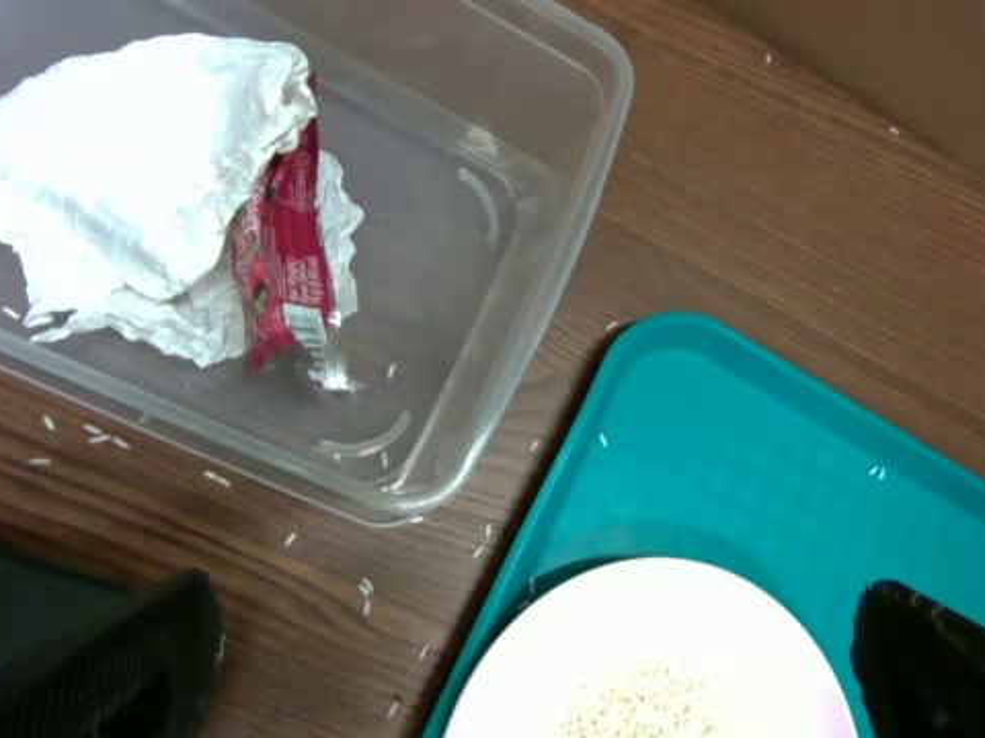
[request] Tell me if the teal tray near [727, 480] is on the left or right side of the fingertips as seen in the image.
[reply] right
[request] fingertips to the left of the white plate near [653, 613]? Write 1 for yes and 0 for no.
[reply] 1
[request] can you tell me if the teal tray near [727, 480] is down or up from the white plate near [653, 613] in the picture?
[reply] up
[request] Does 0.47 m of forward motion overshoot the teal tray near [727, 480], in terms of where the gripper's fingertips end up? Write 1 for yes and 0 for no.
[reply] 1
